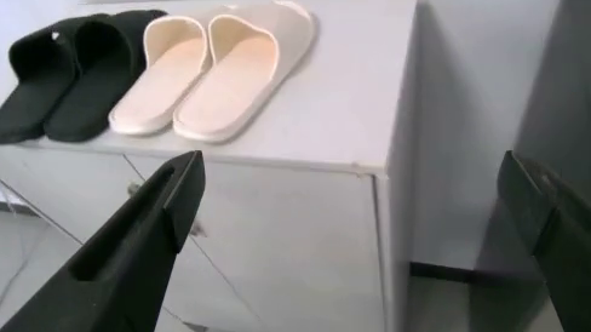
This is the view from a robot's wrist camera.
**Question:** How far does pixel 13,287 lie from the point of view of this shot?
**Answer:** Around 1.283 m.

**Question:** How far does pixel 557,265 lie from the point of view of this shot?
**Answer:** Around 0.091 m.

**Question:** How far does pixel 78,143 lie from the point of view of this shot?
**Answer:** Around 0.504 m.

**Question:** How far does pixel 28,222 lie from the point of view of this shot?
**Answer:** Around 1.389 m.

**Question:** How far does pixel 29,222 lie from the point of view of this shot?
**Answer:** Around 1.388 m.

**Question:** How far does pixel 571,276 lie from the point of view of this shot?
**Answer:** Around 0.085 m.

